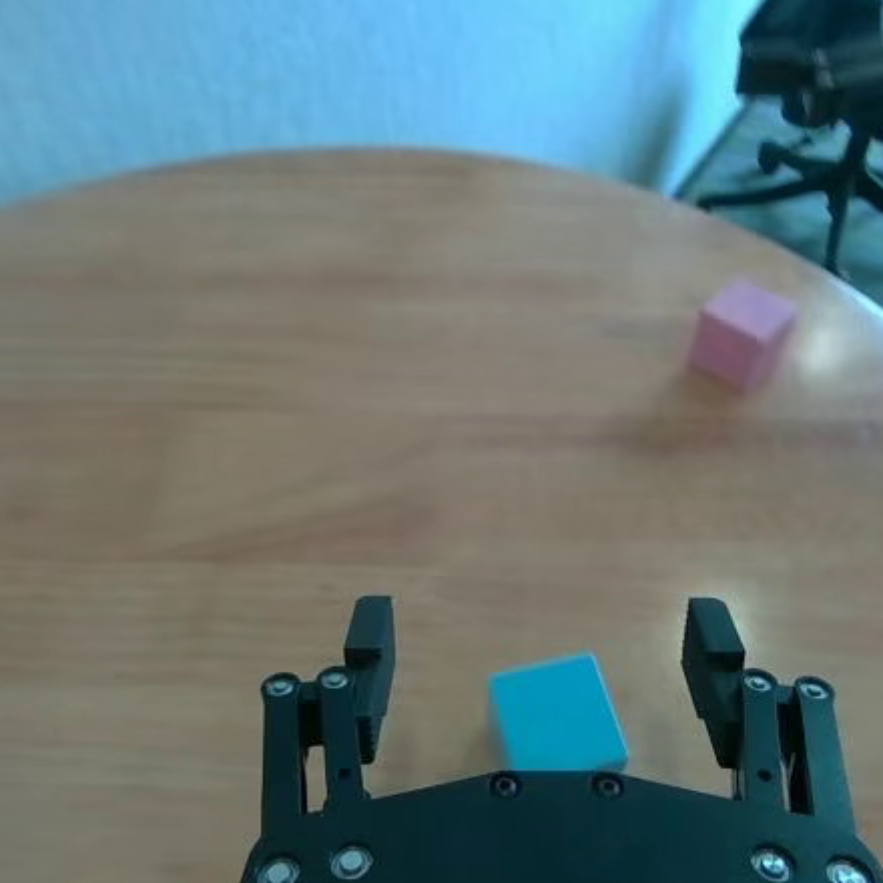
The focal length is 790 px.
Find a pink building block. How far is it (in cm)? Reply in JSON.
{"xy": [747, 320], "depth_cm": 32.3}
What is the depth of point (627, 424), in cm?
32.2
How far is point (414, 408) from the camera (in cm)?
32.7
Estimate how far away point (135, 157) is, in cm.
52.2
